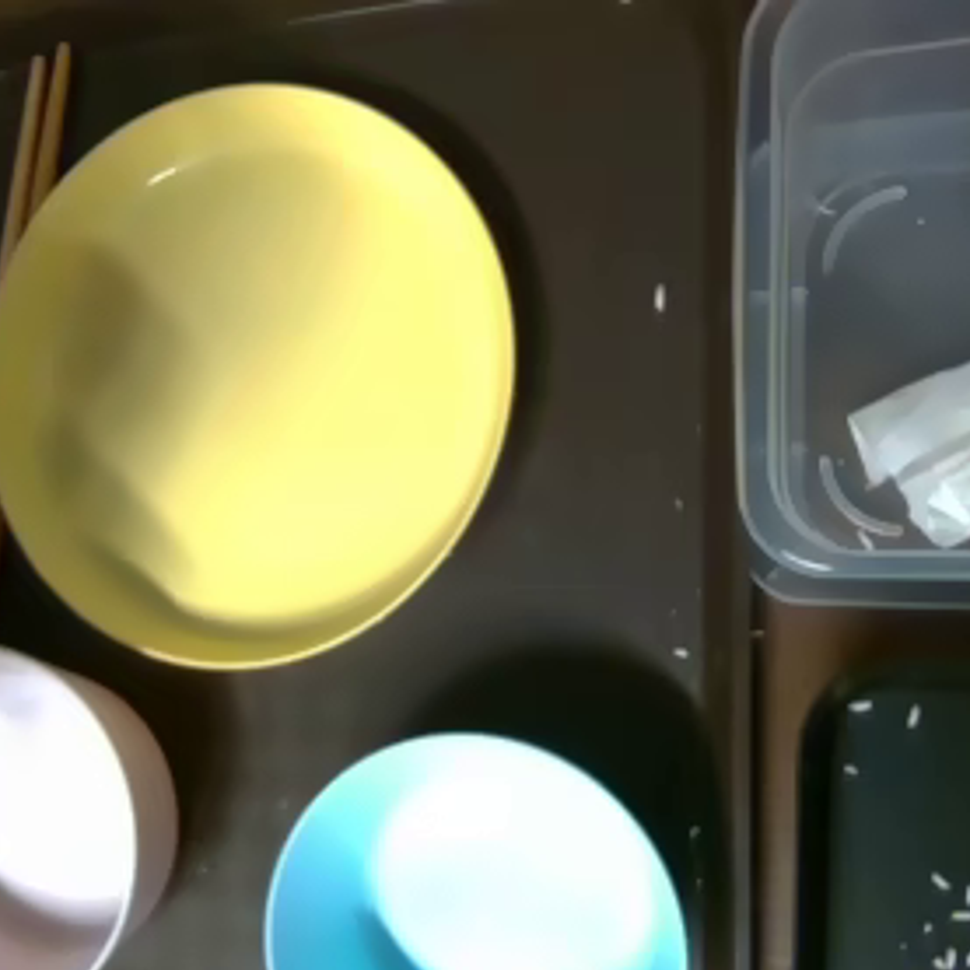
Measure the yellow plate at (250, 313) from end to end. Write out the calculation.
Real span ~ 18.9 cm
Edge pixels: (116, 638), (379, 112)
Apparent span = sqrt((379 - 116)**2 + (638 - 112)**2) = 588 px
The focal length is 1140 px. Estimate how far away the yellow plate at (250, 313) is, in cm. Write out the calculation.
Distance from the camera = focal length * real span / apparent span = 1140 * 18.9 / 588 = 36.6 cm
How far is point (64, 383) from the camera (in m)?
0.392
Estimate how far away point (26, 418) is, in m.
0.388
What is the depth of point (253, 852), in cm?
37.7
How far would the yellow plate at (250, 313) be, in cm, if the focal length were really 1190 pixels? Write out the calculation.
Distance from the camera = focal length * real span / apparent span = 1190 * 18.9 / 588 = 38.2 cm
